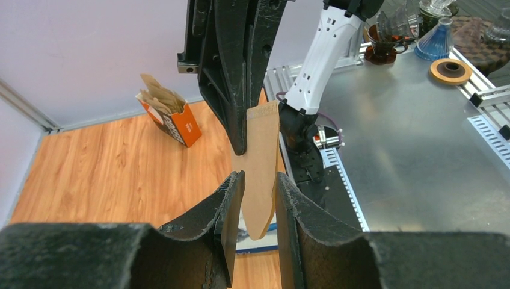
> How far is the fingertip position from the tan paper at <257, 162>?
The tan paper at <257, 162> lies roughly 40 millimeters from the fingertips.
